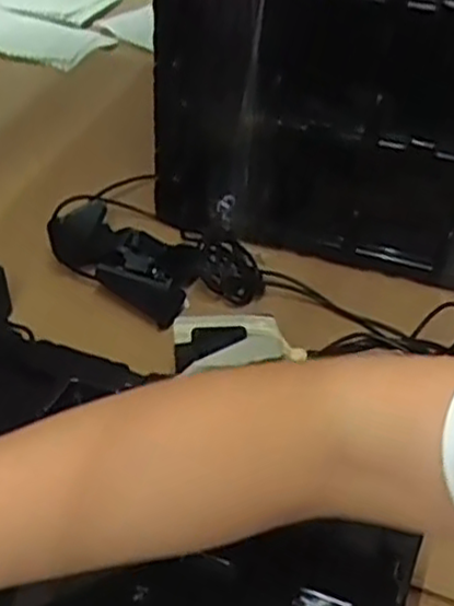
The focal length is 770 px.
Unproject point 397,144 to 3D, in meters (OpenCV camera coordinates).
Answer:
(0.136, -0.124, 0.635)

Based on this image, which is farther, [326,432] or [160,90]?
[160,90]

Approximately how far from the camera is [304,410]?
319mm

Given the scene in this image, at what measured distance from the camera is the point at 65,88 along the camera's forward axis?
3.226ft

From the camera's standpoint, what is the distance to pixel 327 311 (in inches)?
26.06

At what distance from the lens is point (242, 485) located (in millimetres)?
322

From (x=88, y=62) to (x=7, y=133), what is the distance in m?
0.136

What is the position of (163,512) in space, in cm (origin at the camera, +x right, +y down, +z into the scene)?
(-2.7, 8.9, 32.1)

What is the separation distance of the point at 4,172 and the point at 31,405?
2.069 feet

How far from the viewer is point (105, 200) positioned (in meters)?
0.734

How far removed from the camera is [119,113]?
1.000 metres

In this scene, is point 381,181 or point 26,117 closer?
point 381,181

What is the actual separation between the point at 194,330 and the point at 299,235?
0.614 feet

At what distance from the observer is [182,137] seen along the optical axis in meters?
0.688

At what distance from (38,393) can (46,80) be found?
2.052ft

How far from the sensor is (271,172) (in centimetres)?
68.9

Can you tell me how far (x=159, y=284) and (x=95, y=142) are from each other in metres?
0.439

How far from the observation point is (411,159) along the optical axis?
25.14 inches

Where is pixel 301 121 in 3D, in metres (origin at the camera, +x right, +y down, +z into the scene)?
(0.061, -0.147, 0.656)

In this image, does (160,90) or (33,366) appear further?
(160,90)

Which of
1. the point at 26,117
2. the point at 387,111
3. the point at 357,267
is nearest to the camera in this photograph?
the point at 387,111

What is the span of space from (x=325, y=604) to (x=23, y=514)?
153 mm

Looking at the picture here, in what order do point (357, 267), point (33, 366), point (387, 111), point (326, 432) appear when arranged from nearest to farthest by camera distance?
point (326, 432) → point (33, 366) → point (387, 111) → point (357, 267)
